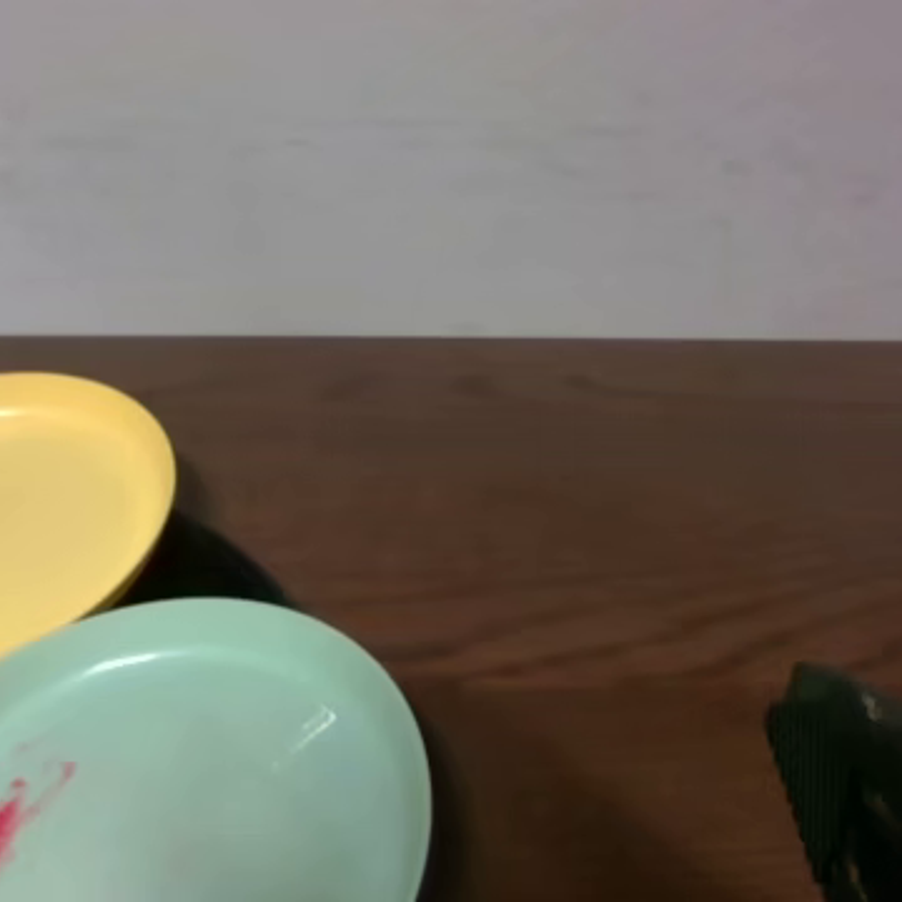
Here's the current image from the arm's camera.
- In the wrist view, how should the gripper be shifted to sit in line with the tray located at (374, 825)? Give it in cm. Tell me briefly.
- Translate 0.6 cm right and 12.7 cm down.
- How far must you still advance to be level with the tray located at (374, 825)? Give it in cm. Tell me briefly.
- I'd say 9.7 cm.
